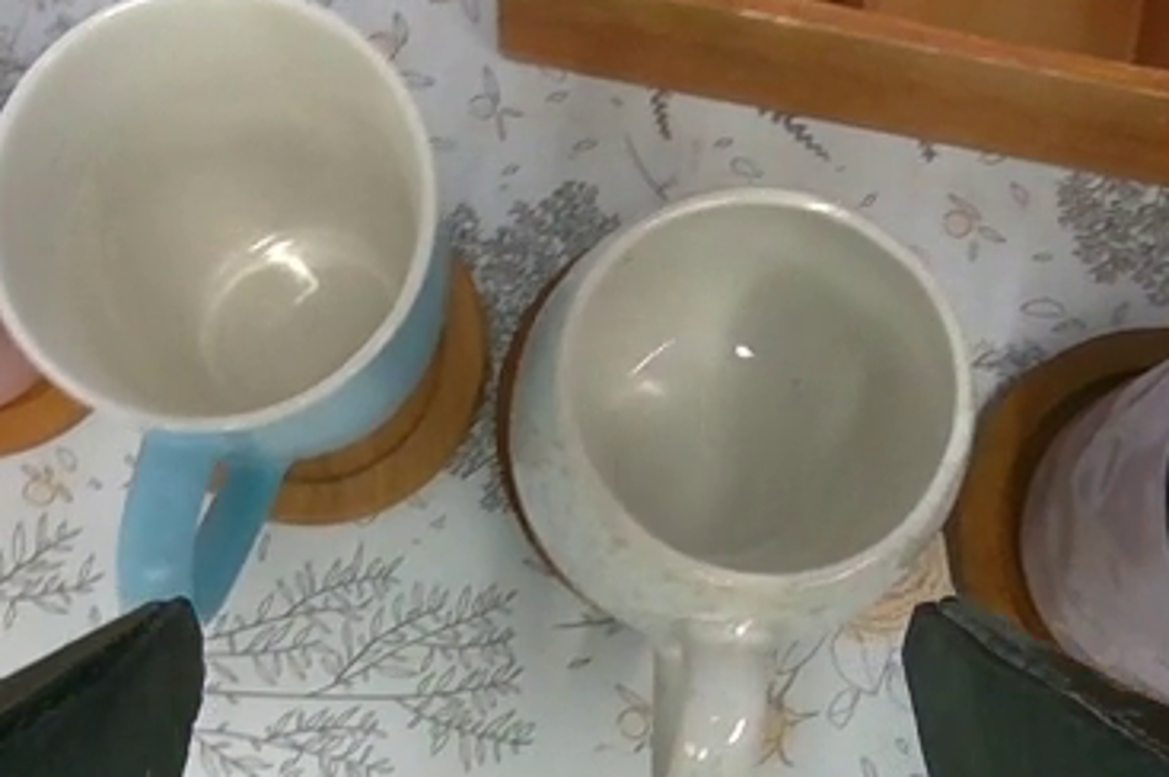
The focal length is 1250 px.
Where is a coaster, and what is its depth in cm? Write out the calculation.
Location: (361, 479)
Edge pixels: (325, 522), (483, 319)
Apparent span = √((483 − 325)² + (522 − 319)²) = 257 px
True span ≈ 6.6 cm
Distance = focal length × true span / apparent span = 1250 × 6.6 / 257 = 32.1 cm
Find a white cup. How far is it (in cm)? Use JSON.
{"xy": [743, 406], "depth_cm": 32.5}
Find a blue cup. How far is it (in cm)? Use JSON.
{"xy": [211, 237], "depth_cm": 30.4}
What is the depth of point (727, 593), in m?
0.23
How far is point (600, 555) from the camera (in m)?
0.24
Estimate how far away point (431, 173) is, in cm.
22.2
